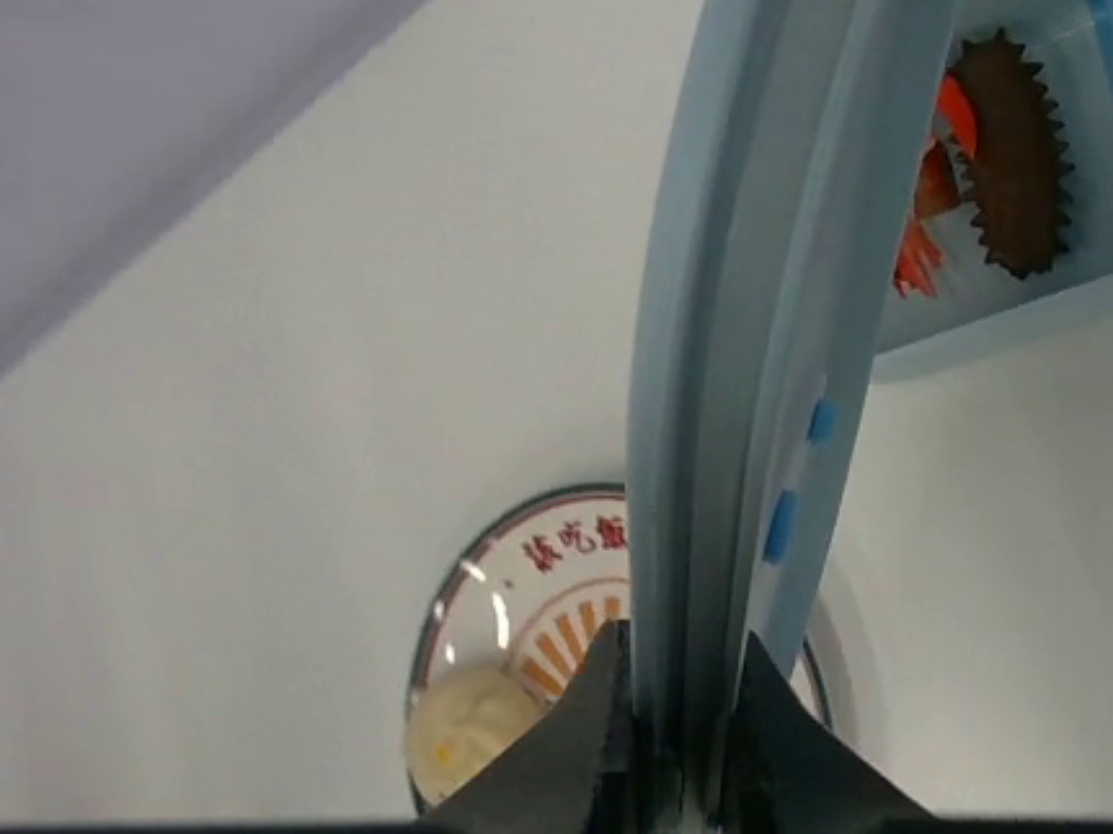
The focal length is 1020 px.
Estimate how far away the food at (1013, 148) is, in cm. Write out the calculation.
Physical size ≈ 7.4 cm
Opposite edges: (1001, 31), (1027, 275)
Apparent size = √((1027 - 1001)² + (275 - 31)²) = 245 px
Distance from the camera = focal length · physical size / apparent size = 1020 · 7.4 / 245 = 30.8 cm
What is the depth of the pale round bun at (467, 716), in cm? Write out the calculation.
Physical size ≈ 5.2 cm
Opposite edges: (409, 767), (511, 680)
Apparent size = √((511 - 409)² + (767 - 680)²) = 134 px
Distance from the camera = focal length · physical size / apparent size = 1020 · 5.2 / 134 = 39.6 cm
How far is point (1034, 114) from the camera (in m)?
0.300
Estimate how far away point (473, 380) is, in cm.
45.0
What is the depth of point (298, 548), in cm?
50.9
